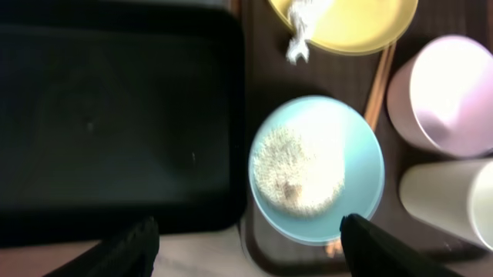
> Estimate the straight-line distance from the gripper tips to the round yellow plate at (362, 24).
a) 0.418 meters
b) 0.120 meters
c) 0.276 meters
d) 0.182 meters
c
